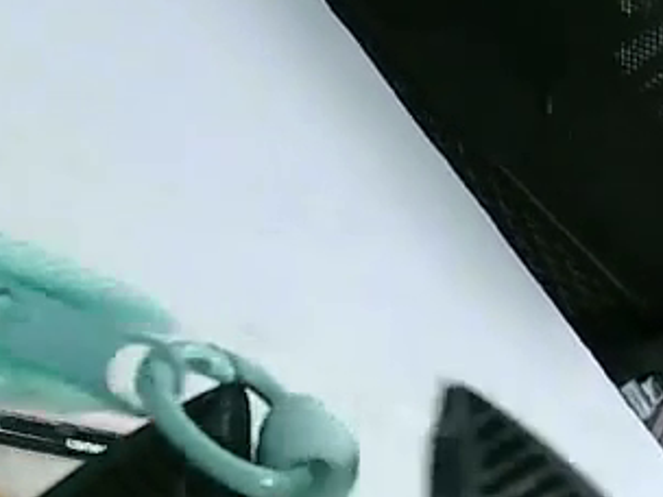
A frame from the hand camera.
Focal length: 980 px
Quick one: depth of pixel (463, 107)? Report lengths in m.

0.643 metres

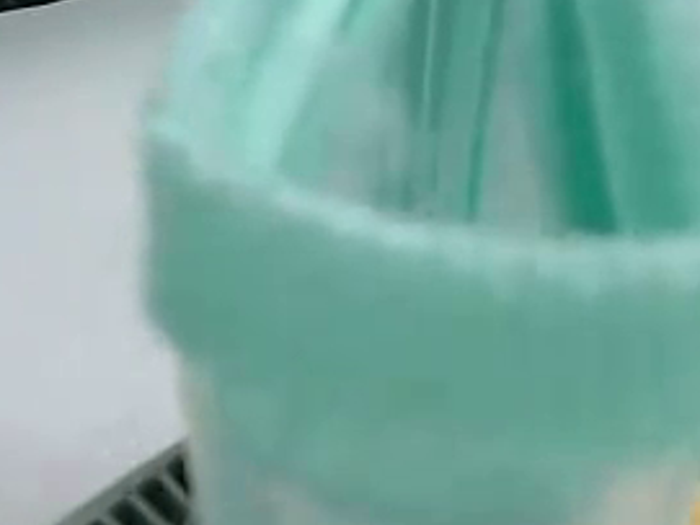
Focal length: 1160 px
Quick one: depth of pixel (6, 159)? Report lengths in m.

0.402 metres

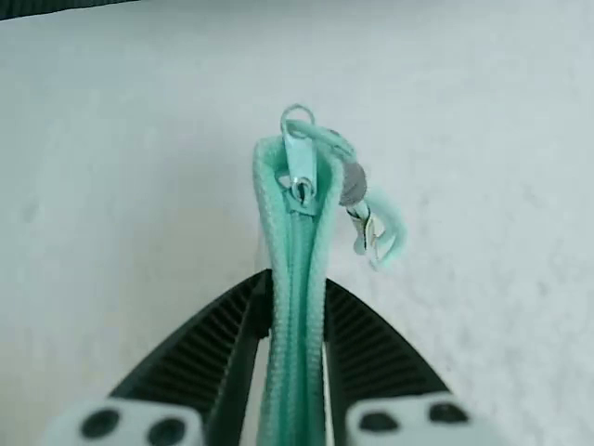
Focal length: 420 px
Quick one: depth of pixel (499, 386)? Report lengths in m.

0.262 metres

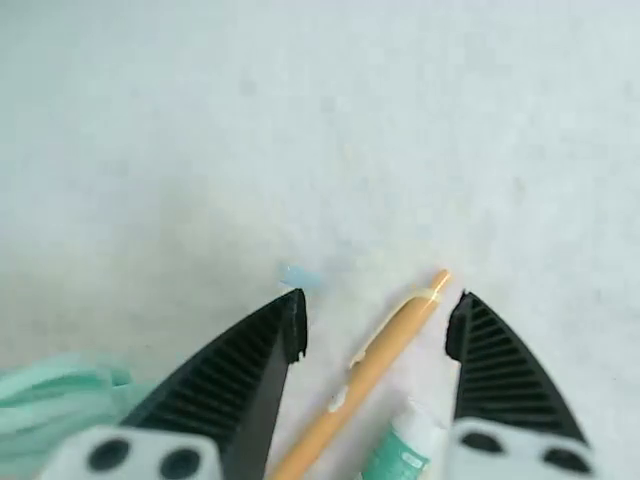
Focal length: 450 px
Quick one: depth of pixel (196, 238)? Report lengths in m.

0.241 metres

